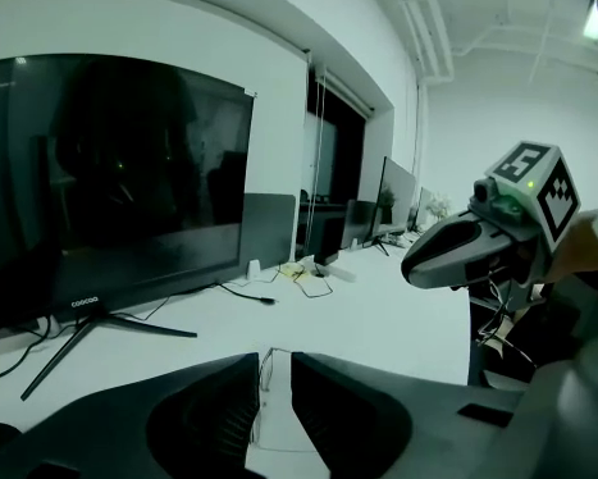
**Question:** What is the depth value of the point at (436, 309)? (Unit: centimetres)
**Answer:** 51.9

**Question:** I want to know how far the point at (129, 379) is from the camera. (Unit: centimetres)
**Answer:** 18.2

**Question:** Is it the case that the point at (178, 240) is closer to the camera than the point at (286, 124)?
**Answer:** Yep.

**Question:** Any idea how far the point at (178, 240) is from the point at (286, 124)? (Unit: centimetres)
**Answer:** 69.7

**Question:** What's the camera's distance to the point at (291, 311)? (Unit: centimetres)
**Answer:** 44.2

**Question:** Q: distance between the point at (242, 92) and the point at (436, 309)? (Unit: centimetres)
**Answer:** 74.0

**Question:** Compared with the point at (249, 206), is the point at (242, 92) closer to the camera?
**Answer:** Yep.

